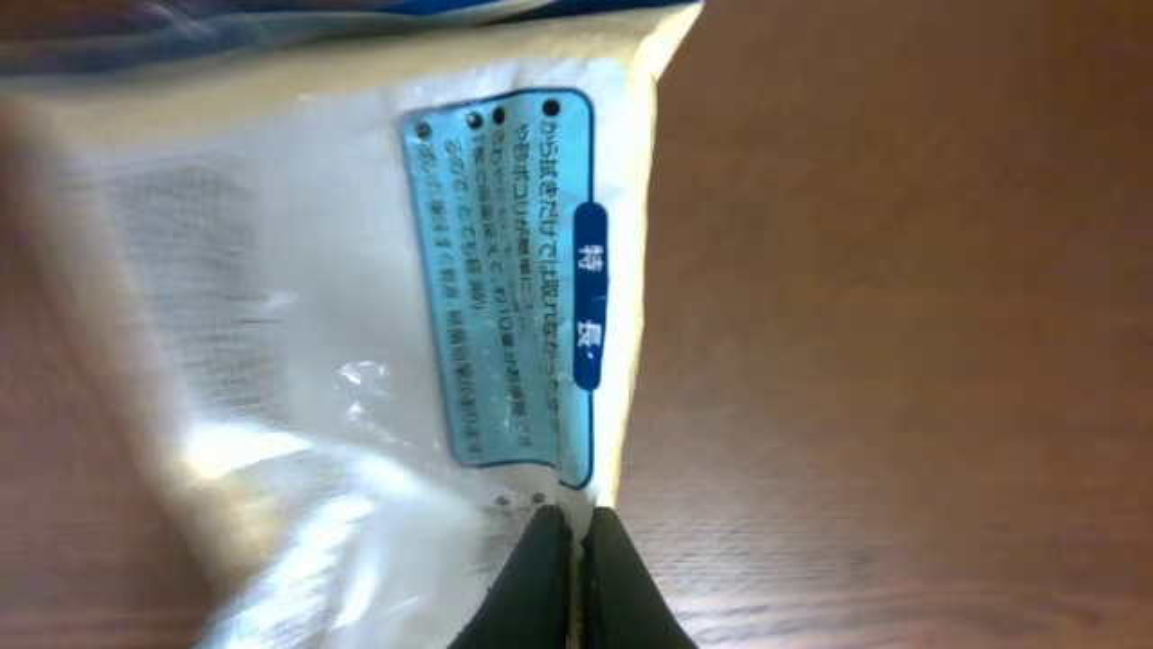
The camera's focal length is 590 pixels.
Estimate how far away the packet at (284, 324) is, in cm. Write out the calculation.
Real span ~ 15.4 cm
Edges: (78, 324), (640, 324)
Span in pixels = 640 - 78 = 562 px
Depth = focal length * real span / span in pixels = 590 * 15.4 / 562 = 16.2 cm
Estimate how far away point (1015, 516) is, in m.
0.245
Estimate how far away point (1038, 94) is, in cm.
23.7
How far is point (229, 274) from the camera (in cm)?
14.4
